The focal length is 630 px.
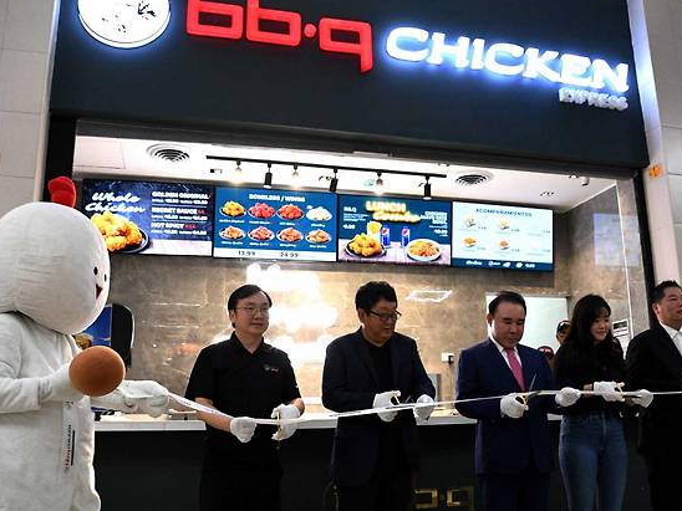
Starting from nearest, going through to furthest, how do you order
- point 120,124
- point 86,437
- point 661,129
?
point 86,437 → point 120,124 → point 661,129

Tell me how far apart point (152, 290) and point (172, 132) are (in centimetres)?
260

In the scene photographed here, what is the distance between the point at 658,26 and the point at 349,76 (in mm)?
3014

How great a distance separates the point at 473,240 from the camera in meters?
7.30

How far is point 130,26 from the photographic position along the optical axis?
459 cm

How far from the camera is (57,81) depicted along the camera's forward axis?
14.4 feet

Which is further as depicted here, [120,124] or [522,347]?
[120,124]

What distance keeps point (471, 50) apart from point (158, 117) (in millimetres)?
2641

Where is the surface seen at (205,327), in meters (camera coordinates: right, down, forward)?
(-1.47, 0.78, 6.85)

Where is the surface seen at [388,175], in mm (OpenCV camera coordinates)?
(500, -830, 6563)

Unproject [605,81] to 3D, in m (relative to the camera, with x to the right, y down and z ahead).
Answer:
(2.36, -1.56, 5.62)

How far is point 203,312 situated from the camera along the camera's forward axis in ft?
22.6

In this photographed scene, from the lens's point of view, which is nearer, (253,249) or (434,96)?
(434,96)

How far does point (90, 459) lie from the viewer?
7.18ft

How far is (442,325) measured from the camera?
7.48 metres

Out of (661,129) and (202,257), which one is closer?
(661,129)

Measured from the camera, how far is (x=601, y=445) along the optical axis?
3.58 metres

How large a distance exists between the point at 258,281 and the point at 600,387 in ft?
14.2

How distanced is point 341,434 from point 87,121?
294cm

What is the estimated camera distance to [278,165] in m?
6.21

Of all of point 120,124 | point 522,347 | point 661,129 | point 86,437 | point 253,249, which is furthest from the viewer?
point 253,249

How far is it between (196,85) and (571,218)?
197 inches

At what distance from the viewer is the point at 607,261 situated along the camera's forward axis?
21.8ft
